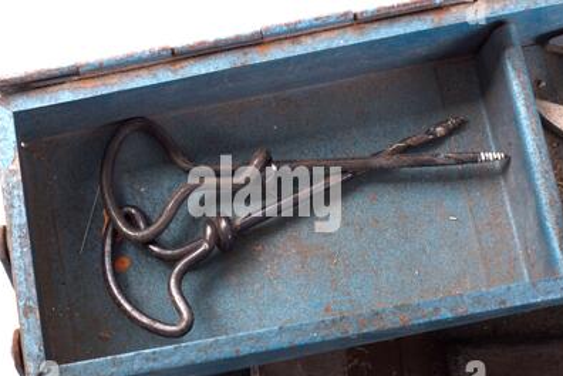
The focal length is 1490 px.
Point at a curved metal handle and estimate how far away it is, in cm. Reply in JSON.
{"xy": [175, 277], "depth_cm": 75.5}
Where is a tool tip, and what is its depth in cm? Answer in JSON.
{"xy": [447, 127], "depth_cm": 78.0}
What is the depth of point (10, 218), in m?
0.713
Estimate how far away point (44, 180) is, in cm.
77.3
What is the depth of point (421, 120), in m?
0.793
